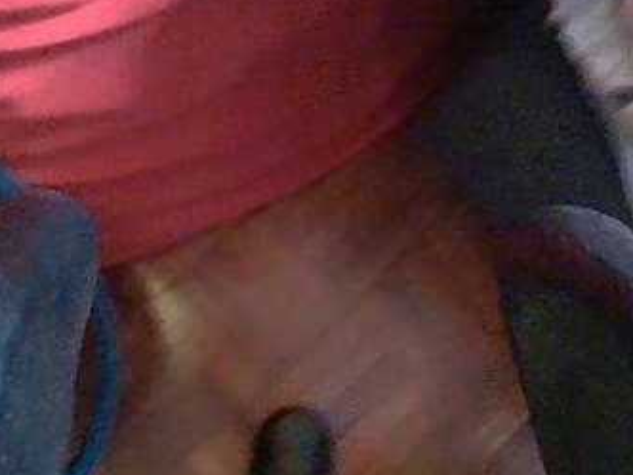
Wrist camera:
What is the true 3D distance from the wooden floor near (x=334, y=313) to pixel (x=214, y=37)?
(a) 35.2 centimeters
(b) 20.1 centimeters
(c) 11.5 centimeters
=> a
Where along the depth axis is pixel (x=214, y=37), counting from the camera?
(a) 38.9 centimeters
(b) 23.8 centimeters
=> a
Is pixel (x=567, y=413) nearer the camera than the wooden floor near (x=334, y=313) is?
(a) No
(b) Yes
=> b
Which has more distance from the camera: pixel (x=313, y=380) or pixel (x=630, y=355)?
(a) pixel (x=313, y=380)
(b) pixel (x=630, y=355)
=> a
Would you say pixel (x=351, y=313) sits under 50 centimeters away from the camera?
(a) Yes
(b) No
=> b
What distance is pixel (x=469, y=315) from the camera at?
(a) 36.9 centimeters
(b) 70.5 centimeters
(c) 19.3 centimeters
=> b
